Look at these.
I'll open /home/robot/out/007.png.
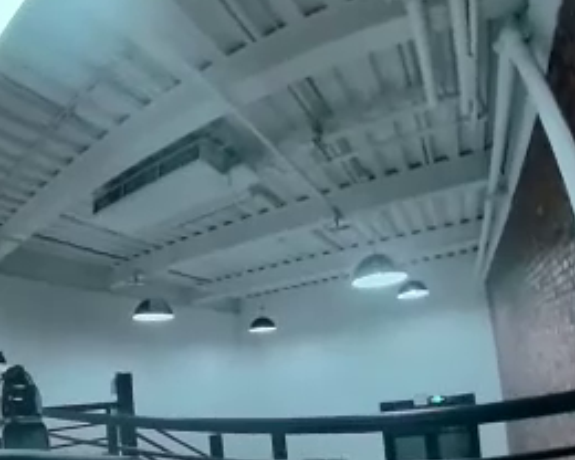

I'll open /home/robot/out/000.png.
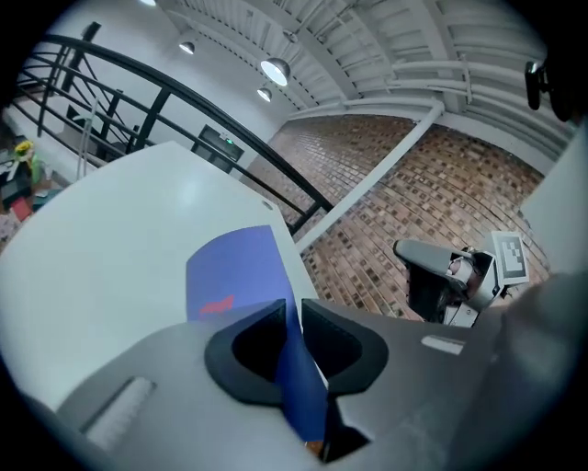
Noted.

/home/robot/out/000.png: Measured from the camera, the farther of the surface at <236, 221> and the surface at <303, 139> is the surface at <303, 139>.
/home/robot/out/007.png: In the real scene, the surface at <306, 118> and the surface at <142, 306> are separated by 9.7 feet, point to point.
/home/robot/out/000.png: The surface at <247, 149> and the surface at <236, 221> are 19.8 feet apart.
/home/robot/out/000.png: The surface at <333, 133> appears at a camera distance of 6.4 feet.
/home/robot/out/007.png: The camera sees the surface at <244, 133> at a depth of 8.5 feet.
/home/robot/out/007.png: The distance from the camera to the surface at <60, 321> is 13.9 feet.
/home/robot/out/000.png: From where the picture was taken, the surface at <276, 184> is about 8.5 feet away.
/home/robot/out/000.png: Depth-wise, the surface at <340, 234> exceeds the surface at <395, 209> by 0.9 feet.
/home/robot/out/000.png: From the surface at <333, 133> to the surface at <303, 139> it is 3.0 feet.
